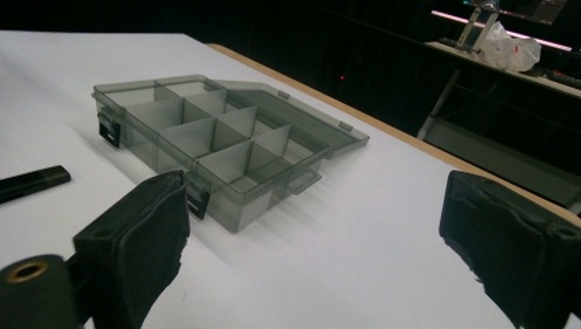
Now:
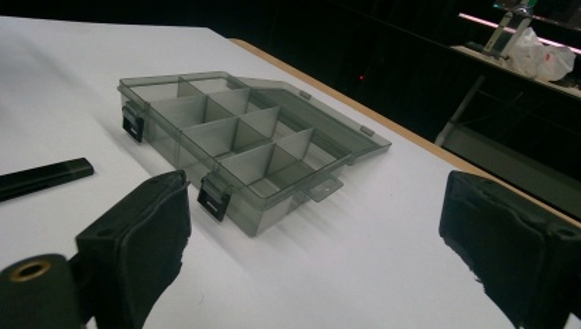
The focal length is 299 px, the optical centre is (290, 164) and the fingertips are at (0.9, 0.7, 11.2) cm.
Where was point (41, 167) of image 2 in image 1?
[15, 177]
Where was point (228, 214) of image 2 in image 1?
[208, 212]
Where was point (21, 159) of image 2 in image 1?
out of view
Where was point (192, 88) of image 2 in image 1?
[169, 92]
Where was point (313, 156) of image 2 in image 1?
[291, 153]
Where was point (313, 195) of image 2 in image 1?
[293, 189]
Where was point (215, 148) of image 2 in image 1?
[194, 149]
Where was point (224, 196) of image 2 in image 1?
[203, 194]
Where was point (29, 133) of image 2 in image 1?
[1, 144]
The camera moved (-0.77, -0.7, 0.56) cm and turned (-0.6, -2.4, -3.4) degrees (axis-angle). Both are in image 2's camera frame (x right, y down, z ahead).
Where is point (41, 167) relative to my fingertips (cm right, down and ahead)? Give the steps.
Match in image 1: (15, 177)
Lens distortion: small
With the camera's turn undone = (15, 177) rotated by (0.6, 2.4, 3.4) degrees = (37, 158)
Disparity in y = 158 − 167 = -9 px, too small to triangulate
Depth by eye ≈ 21.3 cm
Right of the camera ≈ -17.9 cm
Down from the camera ≈ 0.3 cm
Offset = (right, down, depth) − fingertips = (-17.9, 0.3, 21.3) − (0.9, 0.7, 11.2) = (-18.8, -0.4, 10.1) cm
Is that point where the fingertips would close? no
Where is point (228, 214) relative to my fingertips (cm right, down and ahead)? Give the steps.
Match in image 1: (208, 212)
Lens distortion: small
With the camera's turn undone = (208, 212) rotated by (0.6, 2.4, 3.4) degrees = (219, 204)
Disparity in y = 204 − 214 = -10 px
Pixels from centre = 204 − 164 = 40 px
Depth = (focal length × move down − pixels from centre × move ahead) / disparity = (299 × (-0.7) − 40 × 0.56) / (-10) = (-209.3 − 22.4) / (-10) = -231.7 / (-10) = 23.2 cm
Right of the camera = (x − centre x) × depth / focal length = (228 − 290) × 23.2 / 299 = -4.8 cm
Down from the camera = (y − centre y) × depth / focal length = (214 − 164) × 23.2 / 299 = 3.9 cm
Offset = (right, down, depth) − fingertips = (-4.8, 3.9, 23.2) − (0.9, 0.7, 11.2) = (-5.7, 3.2, 12.0) cm
Is that point where the fingertips would close? no
